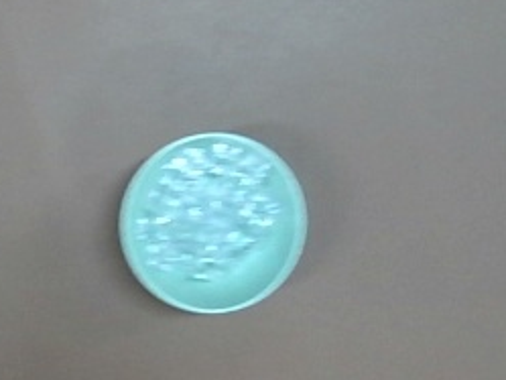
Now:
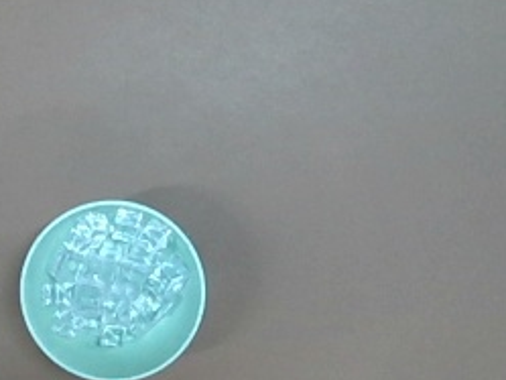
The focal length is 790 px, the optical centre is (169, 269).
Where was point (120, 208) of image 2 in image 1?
[219, 141]
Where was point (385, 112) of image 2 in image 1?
[467, 52]
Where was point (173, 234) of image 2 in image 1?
[269, 168]
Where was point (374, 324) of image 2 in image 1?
[453, 258]
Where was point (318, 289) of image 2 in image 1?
[399, 224]
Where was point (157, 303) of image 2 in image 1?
[249, 238]
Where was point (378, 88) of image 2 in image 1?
[461, 28]
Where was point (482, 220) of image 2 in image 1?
out of view
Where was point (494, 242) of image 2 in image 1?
out of view
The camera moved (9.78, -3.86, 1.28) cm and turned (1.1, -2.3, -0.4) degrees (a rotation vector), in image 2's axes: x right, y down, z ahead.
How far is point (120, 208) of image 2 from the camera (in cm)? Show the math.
In image 1: (219, 141)
Lens distortion: small
Without the rotation = (219, 141) rotated by (-1.1, 2.3, 0.4) degrees = (252, 157)
Disparity in x = 252 - 120 = 132 px
Pixels from centre = 252 - 169 = 83 px
Depth = (focal length · move right - pixels from centre · move ahead) / disparity = (790 · 9.78 - 83 · 1.28) / 132 = (7726.2 - 106.24) / 132 = 7619.96 / 132 = 57.7 cm
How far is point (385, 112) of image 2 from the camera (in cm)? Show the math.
In image 1: (467, 52)
Lens distortion: small
Without the rotation = (467, 52) rotated by (-1.1, 2.3, 0.4) degrees = (504, 67)
Disparity in x = 504 - 385 = 119 px
Pixels from centre = 504 - 169 = 335 px
Depth = (focal length · move right - pixels from centre · move ahead) / disparity = (790 · 9.78 - 335 · 1.28) / 119 = (7726.2 - 428.8) / 119 = 7297.4 / 119 = 61.3 cm
